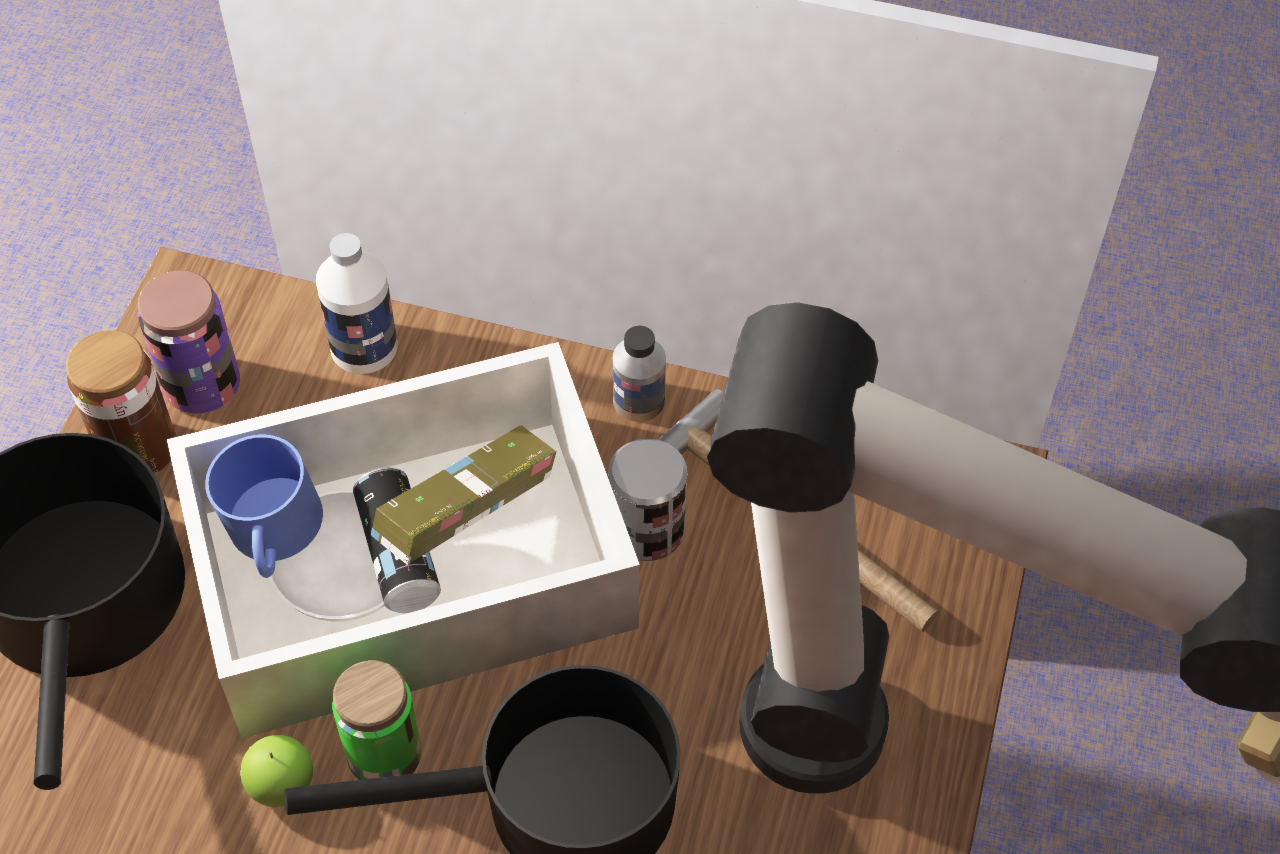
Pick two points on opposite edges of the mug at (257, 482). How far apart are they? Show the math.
Real size ≈ 11.8 cm
Opposite edges: (235, 442), (296, 553)
Size in the image = √((296 - 235)² + (553 - 442)²) = 127 px
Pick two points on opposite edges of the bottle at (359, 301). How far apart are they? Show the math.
Real size ≈ 6.7 cm
Opposite edges: (322, 309), (389, 296)
Size in the image = √((389 - 322)² + (309 - 296)²) = 68 px
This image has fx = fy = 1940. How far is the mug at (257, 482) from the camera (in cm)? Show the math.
Distance = focal length · real size / size in the image = 1940 · 11.8 / 127 = 180.3 cm
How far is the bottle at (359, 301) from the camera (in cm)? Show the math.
Distance = focal length · real size / size in the image = 1940 · 6.7 / 68 = 191.1 cm
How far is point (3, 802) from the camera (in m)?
1.738
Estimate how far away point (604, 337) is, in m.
2.441
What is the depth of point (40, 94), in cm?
344.8
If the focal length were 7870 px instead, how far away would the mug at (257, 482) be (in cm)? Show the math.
Distance = focal length · real size / size in the image = 7870 · 11.8 / 127 = 731.2 cm
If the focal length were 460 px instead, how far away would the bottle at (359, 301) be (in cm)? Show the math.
Distance = focal length · real size / size in the image = 460 · 6.7 / 68 = 45.3 cm
